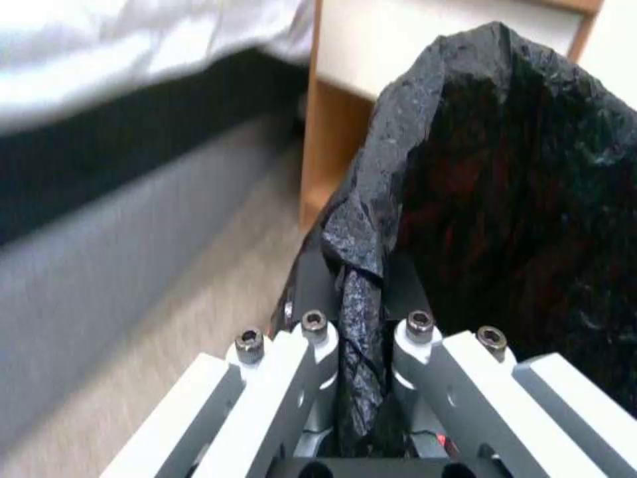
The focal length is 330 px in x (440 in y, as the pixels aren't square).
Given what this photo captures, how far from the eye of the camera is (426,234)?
0.176 metres

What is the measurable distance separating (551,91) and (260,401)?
6.42 inches

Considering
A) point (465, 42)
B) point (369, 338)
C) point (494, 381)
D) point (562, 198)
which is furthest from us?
point (562, 198)

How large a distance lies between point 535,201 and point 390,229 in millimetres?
114

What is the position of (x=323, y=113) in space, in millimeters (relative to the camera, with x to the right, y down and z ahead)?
(7, -201, 677)

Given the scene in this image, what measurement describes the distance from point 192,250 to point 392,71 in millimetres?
449

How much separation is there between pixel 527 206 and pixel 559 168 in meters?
0.021

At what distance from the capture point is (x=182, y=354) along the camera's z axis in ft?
1.733

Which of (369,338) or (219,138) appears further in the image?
(219,138)

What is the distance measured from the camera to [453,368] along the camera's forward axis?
0.078 meters

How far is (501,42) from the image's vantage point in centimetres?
14.1

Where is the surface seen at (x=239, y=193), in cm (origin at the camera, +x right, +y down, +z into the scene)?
(-19.0, -8.7, 77.4)

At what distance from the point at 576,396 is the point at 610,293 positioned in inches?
5.69

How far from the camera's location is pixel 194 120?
0.527 meters

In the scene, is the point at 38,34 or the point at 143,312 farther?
the point at 143,312

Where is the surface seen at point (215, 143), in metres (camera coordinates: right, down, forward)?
(-0.201, -0.144, 0.627)

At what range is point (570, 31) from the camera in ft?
1.288

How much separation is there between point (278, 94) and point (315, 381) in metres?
0.677

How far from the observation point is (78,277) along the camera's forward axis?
0.431 m

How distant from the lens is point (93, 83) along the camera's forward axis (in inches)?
13.04

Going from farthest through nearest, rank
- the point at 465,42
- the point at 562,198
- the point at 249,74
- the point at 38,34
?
the point at 249,74 → the point at 38,34 → the point at 562,198 → the point at 465,42

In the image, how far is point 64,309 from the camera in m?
0.424

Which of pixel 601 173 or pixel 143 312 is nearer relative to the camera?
pixel 601 173
